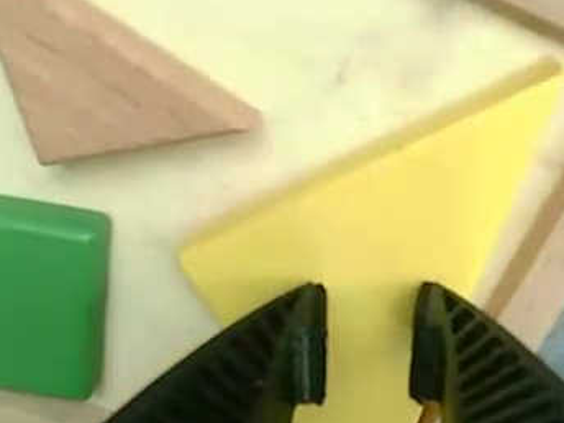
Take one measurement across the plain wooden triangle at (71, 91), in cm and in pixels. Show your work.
True size ≈ 2.4 cm
Edges: (35, 148), (117, 20)
Size in pixels = √((117 - 35)² + (148 - 20)²) = 152 px
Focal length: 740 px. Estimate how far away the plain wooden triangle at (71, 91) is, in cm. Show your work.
Distance = focal length × true size / size in pixels = 740 × 2.4 / 152 = 11.7 cm
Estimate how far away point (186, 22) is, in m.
0.11
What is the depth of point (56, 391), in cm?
13.2
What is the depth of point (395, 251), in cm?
12.2
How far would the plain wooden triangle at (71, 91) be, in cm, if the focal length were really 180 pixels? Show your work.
Distance = focal length × true size / size in pixels = 180 × 2.4 / 152 = 2.8 cm
